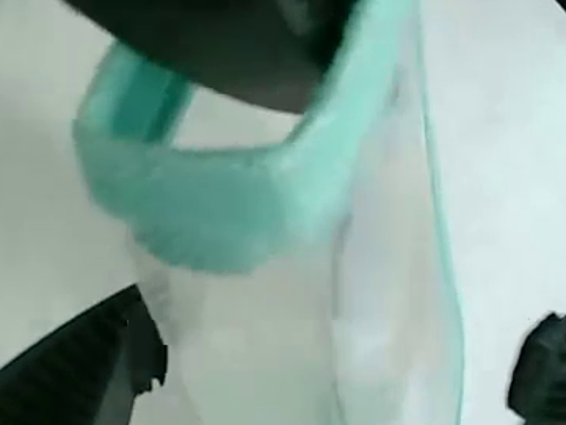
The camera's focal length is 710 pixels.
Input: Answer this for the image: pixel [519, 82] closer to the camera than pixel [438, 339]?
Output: Nope.
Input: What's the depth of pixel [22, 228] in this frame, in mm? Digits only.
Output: 218
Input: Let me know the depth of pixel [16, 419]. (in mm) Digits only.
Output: 90
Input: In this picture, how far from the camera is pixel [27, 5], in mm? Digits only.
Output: 247
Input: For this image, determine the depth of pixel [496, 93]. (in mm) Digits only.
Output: 363
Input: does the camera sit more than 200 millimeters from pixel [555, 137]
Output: Yep.
